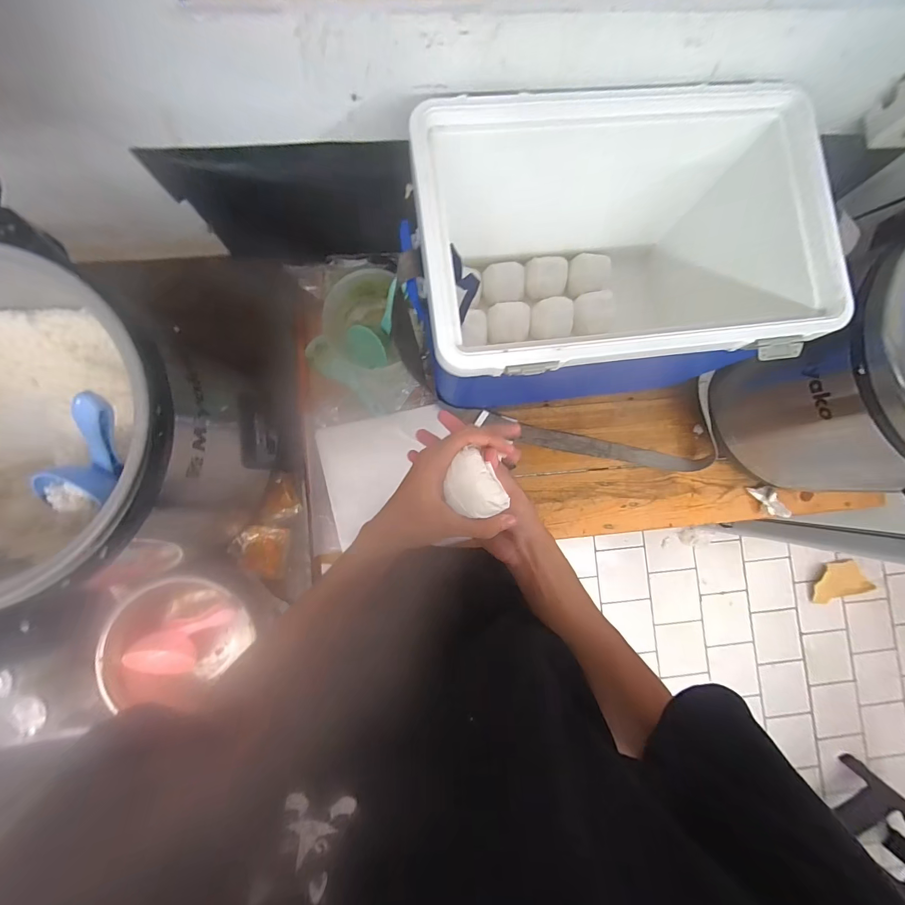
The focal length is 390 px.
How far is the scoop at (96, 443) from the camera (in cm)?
41.5
